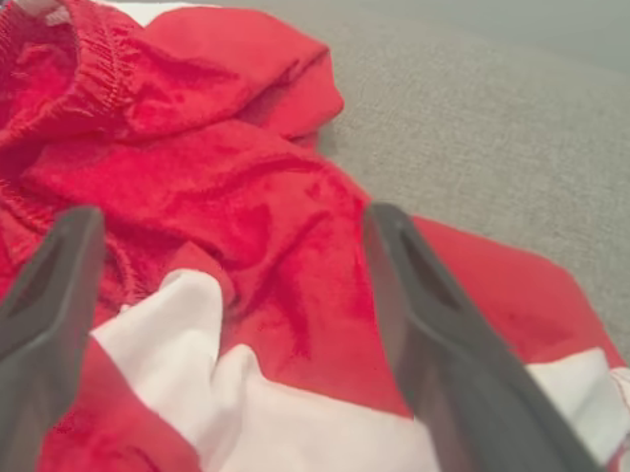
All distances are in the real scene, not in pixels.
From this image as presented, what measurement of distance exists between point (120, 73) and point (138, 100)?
1.1cm

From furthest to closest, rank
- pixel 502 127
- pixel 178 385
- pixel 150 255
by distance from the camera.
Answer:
pixel 502 127, pixel 150 255, pixel 178 385

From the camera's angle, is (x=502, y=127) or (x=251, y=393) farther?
(x=502, y=127)

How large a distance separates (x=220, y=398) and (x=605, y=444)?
9.5 centimetres

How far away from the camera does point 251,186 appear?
225 mm

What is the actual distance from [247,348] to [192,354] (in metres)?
0.017

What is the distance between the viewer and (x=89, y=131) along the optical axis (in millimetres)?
214

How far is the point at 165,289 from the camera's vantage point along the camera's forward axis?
0.592 ft

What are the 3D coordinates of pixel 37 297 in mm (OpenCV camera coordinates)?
(-34, 8, 78)

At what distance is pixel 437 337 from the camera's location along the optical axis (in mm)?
81

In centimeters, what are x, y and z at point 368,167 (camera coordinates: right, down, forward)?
(2.2, -2.9, 28.0)

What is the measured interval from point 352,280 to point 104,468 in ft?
0.291

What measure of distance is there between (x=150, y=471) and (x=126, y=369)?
0.086ft

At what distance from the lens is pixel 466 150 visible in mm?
295

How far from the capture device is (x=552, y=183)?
0.925ft

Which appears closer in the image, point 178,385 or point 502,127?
point 178,385

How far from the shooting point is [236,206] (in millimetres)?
221

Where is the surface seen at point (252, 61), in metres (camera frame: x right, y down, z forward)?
(-0.024, -0.067, 0.245)

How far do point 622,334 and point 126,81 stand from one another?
0.611 ft

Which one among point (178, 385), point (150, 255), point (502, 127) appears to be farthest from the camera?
point (502, 127)

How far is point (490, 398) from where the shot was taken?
0.074 meters

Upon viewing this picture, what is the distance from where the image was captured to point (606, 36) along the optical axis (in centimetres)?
61.7
